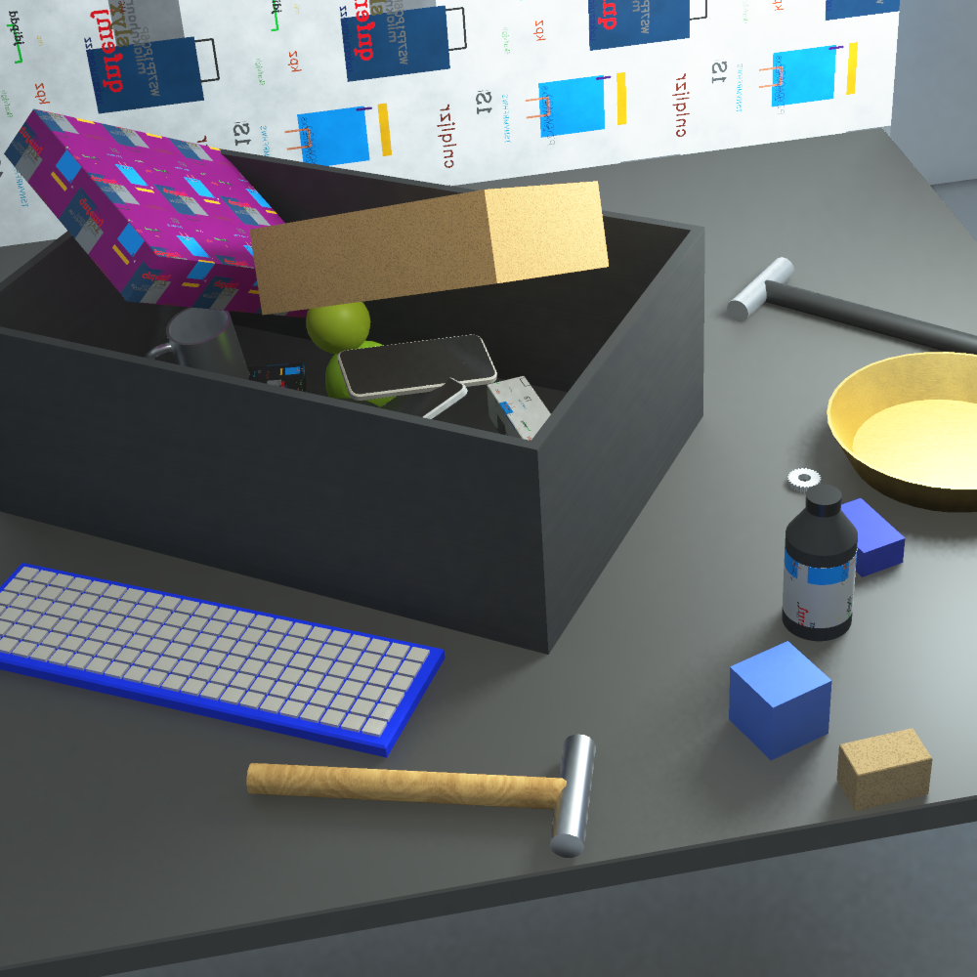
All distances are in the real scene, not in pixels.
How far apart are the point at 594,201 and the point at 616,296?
14.8cm

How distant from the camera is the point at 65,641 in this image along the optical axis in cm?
166.1

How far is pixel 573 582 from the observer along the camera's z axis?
1.653m

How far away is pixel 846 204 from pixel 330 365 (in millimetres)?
735

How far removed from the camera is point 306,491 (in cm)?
164.9

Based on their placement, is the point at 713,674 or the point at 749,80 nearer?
the point at 713,674

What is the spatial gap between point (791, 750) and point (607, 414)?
33.8 cm

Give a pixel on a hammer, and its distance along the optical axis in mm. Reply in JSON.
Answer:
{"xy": [452, 788], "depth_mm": 1477}

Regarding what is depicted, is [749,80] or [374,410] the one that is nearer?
[374,410]

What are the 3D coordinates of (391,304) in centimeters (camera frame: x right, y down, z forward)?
(-10.5, -19.9, 200.3)

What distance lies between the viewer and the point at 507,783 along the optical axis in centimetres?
147.3

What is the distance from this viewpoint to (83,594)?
171.4 cm

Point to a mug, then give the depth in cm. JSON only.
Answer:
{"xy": [204, 342], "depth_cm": 189.6}

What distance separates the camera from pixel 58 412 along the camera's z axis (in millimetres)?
1734

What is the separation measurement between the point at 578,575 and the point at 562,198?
34.6 centimetres

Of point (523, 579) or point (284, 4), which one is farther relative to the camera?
point (284, 4)

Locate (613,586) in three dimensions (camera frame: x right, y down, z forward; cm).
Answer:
(11.4, 9.0, 170.4)

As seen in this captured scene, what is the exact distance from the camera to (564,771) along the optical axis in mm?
1482

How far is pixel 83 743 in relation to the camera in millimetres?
1576
